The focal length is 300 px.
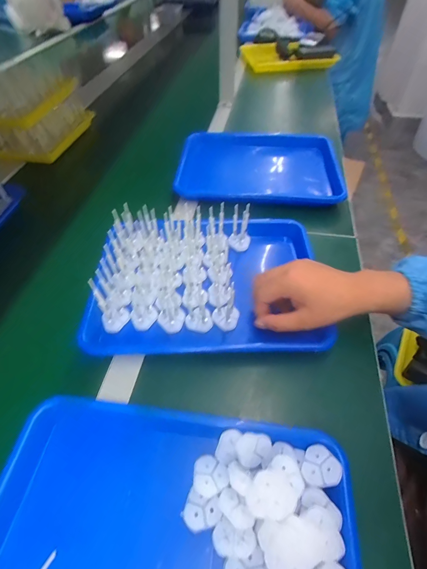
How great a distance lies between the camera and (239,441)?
1.012 ft

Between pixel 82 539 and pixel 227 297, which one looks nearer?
pixel 82 539

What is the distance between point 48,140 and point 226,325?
64.3cm

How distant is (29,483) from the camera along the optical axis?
0.298m

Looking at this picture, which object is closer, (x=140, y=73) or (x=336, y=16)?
(x=336, y=16)

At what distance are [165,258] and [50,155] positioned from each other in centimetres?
46.8

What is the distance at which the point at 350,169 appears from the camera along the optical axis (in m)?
1.540

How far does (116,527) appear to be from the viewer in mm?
290

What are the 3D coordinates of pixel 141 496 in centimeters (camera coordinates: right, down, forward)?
(-7.2, 21.3, 30.3)

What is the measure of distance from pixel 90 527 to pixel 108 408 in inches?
4.15

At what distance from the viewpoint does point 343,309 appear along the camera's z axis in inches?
14.06

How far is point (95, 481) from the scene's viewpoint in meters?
0.306

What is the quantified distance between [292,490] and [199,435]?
10.5 centimetres

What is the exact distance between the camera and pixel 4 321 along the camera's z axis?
29.08 inches

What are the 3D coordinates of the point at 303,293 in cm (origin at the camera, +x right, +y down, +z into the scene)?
(10.7, 1.1, 35.9)

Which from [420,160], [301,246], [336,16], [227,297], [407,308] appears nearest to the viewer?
[407,308]

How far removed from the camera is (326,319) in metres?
0.362

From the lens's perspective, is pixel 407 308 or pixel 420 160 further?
pixel 420 160

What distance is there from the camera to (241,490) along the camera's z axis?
0.280 meters

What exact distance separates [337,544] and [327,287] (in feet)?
0.791

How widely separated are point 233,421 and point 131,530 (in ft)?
0.455

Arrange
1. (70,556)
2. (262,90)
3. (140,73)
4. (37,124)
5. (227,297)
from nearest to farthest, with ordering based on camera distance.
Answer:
(70,556) < (227,297) < (37,124) < (262,90) < (140,73)

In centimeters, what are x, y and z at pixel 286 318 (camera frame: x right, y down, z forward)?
(9.0, 4.1, 37.1)
